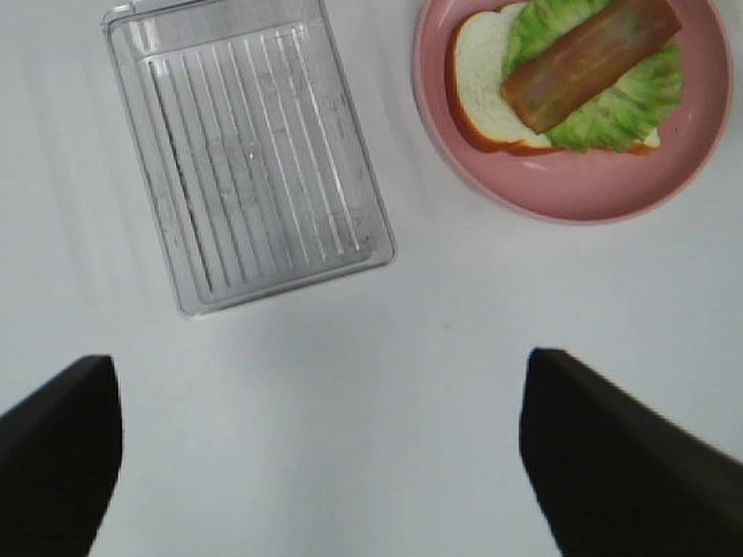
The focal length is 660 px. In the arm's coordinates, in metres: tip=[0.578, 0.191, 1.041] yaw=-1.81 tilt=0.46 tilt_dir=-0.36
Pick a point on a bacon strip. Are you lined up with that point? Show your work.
Bacon strip: at (634, 26)
Going straight down, the gripper lands at: (279, 318)
Gap right in the picture ~ 0.223 m
Gap up in the picture ~ 0.192 m
Picture right, in the arm's axes = (cos(yaw), sin(yaw)) = (cos(-1.81), sin(-1.81)) = (-0.237, -0.972)
Picture up, in the arm's axes = (-sin(yaw), cos(yaw)) = (0.972, -0.237)
Move = gap right * picture right + gap up * picture up = 0.223 * (-0.237, -0.972) + 0.192 * (0.972, -0.237) = (0.134, -0.262) m
New position = tip + move = (0.578, 0.191) + (0.134, -0.262) = (0.712, -0.071) m
Length of the move = sqrt(0.134**2 + (-0.262)**2) = 0.294 m
Lined up (within 0.02 m)? 0.294 >= 0.02, so no
